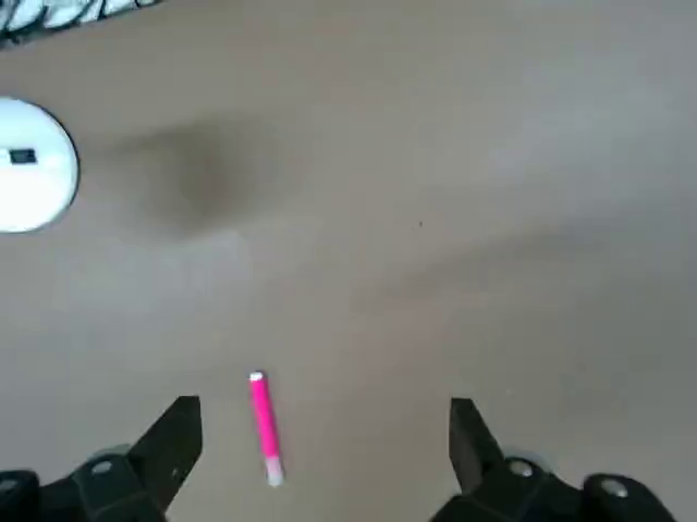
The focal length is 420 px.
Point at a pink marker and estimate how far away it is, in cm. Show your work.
Pixel: (263, 426)
Endpoints: (257, 371), (277, 486)
Apparent size = sqrt((277 - 257)**2 + (486 - 371)**2) = 117 px
True size ~ 13.9 cm
Distance = focal length * true size / apparent size = 420 * 13.9 / 117 = 49.9 cm
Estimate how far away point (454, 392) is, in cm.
48.1
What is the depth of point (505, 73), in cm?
44.6
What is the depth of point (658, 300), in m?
0.471
